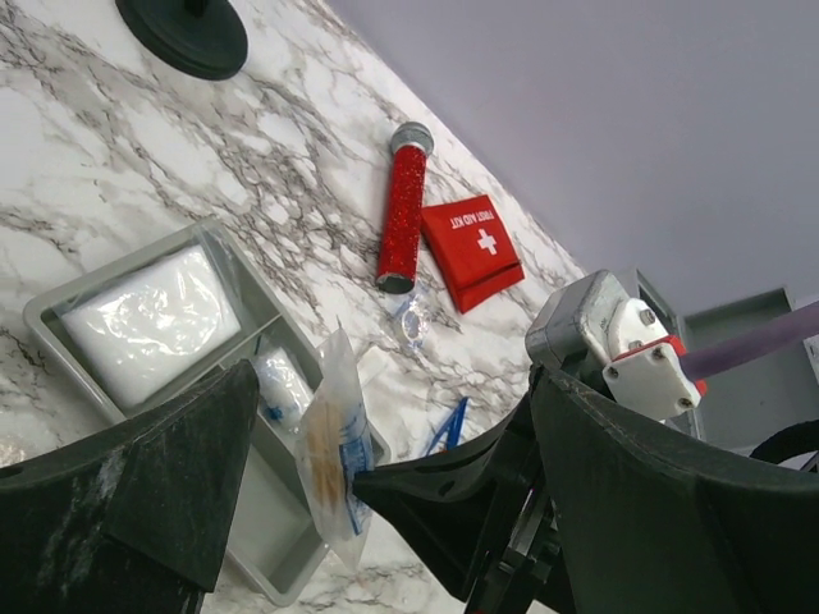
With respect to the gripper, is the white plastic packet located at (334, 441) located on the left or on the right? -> left
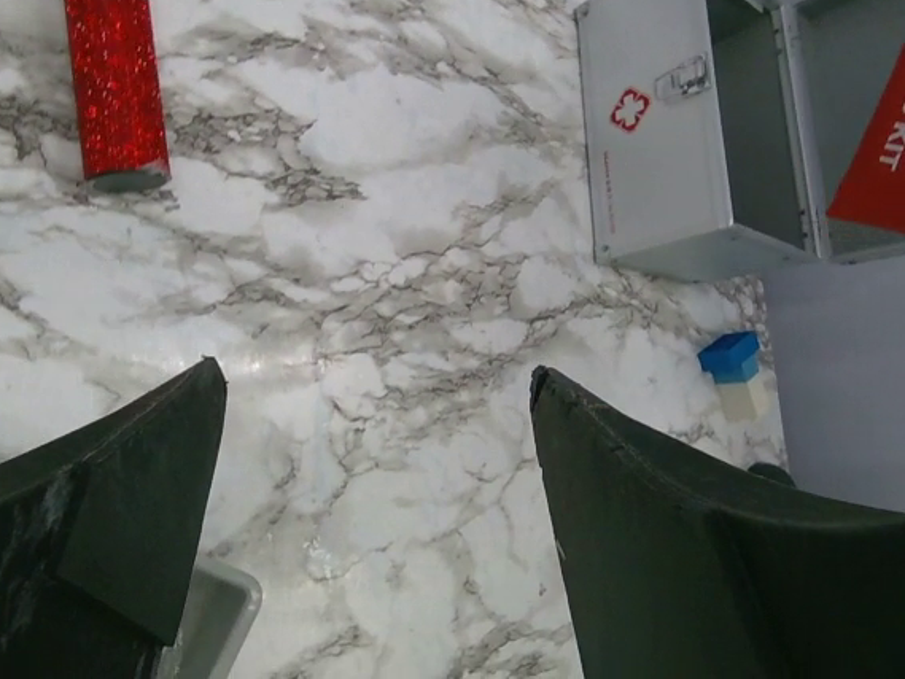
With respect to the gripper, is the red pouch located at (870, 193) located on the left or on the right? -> right
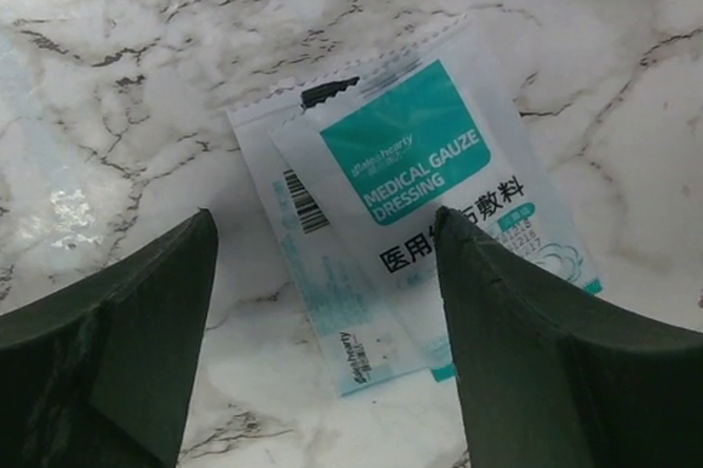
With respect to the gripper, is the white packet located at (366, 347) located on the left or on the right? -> right
